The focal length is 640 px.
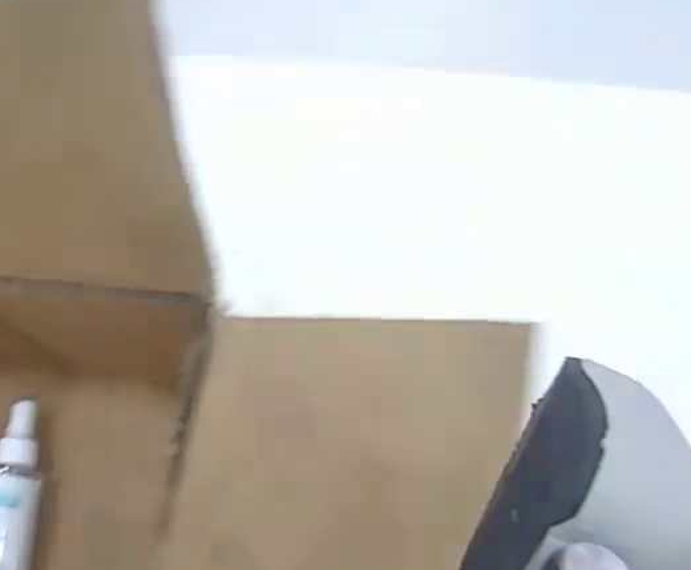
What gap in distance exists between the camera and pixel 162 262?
25.3 cm

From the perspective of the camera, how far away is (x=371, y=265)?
42.8 cm

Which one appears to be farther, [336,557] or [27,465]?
[27,465]

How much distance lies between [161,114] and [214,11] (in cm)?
129.6

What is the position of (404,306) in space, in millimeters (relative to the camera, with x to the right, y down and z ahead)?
(33, 15, 414)

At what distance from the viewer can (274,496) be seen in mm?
217

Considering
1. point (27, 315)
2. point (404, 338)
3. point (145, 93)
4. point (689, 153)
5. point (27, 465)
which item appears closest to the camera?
point (145, 93)

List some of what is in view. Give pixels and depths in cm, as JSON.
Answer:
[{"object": "spray bottle", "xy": [5, 518], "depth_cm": 35.6}]

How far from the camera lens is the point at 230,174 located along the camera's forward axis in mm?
468

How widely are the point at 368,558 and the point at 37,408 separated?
30.8cm

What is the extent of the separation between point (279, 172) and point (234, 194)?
0.036m

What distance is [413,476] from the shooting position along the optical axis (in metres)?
0.209

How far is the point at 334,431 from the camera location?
8.77 inches

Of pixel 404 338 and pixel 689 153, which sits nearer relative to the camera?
pixel 404 338

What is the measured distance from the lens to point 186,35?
4.449ft

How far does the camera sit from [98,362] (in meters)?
0.381

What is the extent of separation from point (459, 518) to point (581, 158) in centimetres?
30.4

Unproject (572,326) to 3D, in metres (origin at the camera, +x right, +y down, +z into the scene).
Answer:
(0.129, 0.026, 0.398)
